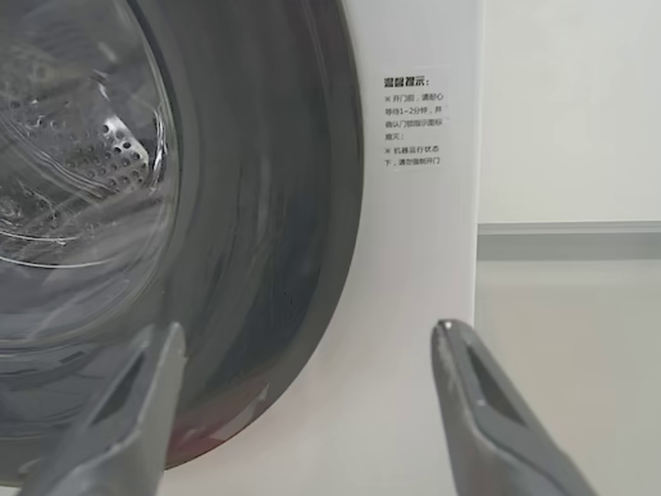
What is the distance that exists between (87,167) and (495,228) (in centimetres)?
74.1

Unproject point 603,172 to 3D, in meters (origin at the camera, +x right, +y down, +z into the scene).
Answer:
(0.400, -0.110, 0.933)

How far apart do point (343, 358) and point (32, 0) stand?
269mm

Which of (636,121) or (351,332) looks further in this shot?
(636,121)

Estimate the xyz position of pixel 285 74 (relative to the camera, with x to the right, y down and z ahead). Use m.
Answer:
(-0.022, -0.081, 0.307)

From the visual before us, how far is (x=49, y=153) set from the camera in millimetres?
401

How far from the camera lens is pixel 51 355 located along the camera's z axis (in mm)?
399

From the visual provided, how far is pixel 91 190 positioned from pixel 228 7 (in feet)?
0.555

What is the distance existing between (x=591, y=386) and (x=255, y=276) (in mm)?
583

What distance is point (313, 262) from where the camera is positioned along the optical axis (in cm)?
34.7

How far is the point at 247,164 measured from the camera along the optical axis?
0.332 m

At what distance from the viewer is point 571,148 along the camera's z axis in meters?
0.923

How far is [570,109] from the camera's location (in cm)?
89.8

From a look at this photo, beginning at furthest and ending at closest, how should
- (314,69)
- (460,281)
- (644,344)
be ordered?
(644,344), (460,281), (314,69)

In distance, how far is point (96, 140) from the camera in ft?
1.277

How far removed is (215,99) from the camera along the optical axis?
323mm

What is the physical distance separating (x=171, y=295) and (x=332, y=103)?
0.497ft

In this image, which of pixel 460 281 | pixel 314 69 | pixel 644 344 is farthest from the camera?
pixel 644 344

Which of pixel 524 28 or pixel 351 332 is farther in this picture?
pixel 524 28

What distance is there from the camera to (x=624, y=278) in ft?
3.270

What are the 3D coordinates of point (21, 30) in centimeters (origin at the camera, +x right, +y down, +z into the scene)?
(-17.2, -12.1, 36.1)

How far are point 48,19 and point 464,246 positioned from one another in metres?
0.261

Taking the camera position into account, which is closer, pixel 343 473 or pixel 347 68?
pixel 347 68
